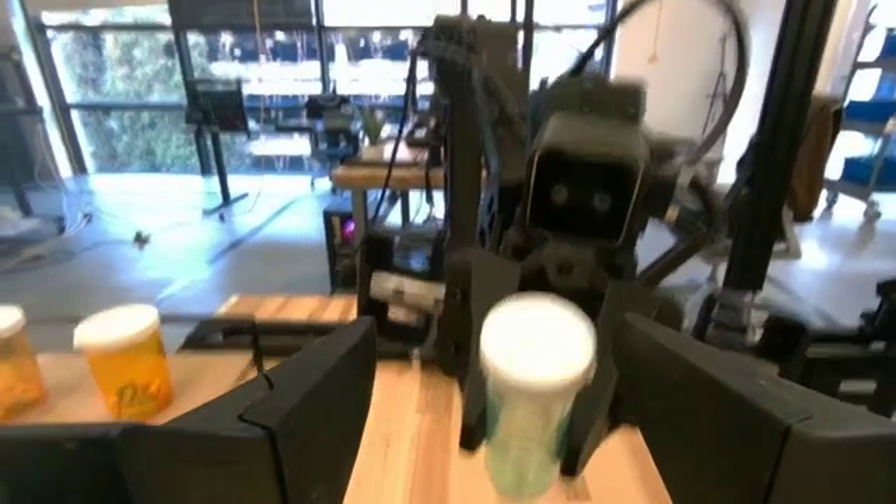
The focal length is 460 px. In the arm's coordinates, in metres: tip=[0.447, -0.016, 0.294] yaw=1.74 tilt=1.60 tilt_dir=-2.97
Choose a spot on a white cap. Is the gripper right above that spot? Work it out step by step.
White cap: at (539, 335)
Going straight down, the gripper lands at: (494, 335)
Gap right in the picture ≈ 0.011 m
Gap up in the picture ≈ -0.003 m
Picture right, in the arm's axes = (cos(yaw), sin(yaw)) = (cos(1.74), sin(1.74)) = (-0.168, 0.986)
Picture up, in the arm's axes = (-sin(yaw), cos(yaw)) = (-0.986, -0.168)
Move = gap right × picture right + gap up × picture up = 0.011 × (-0.168, 0.986) + (-0.003) × (-0.986, -0.168) = (0.001, 0.011) m
Goal = tip + move = (0.447, -0.016) + (0.001, 0.011) = (0.448, -0.005) m
Length of the move = √(0.001² + 0.011²) = 0.011 m
Lined up (within 0.02 m)? 0.011 < 0.02, so yes
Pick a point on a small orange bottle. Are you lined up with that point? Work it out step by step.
Small orange bottle: at (23, 392)
Going straight down, the gripper lands at: (494, 335)
Gap right in the picture ≈ -0.300 m
Gap up in the picture ≈ 0.161 m, after correcting for the viewing angle (in raw pixels, the point is below the landing spot)
Picture right, in the arm's axes = (cos(yaw), sin(yaw)) = (cos(1.74), sin(1.74)) = (-0.168, 0.986)
Picture up, in the arm's axes = (-sin(yaw), cos(yaw)) = (-0.986, -0.168)
Move = gap right × picture right + gap up × picture up = -0.300 × (-0.168, 0.986) + 0.161 × (-0.986, -0.168) = (-0.108, -0.323) m
Goal = tip + move = (0.447, -0.016) + (-0.108, -0.323) = (0.339, -0.339) m
Length of the move = √((-0.108)² + (-0.323)²) = 0.341 m
Lined up (within 0.02 m)? 0.341 ≥ 0.02, so no
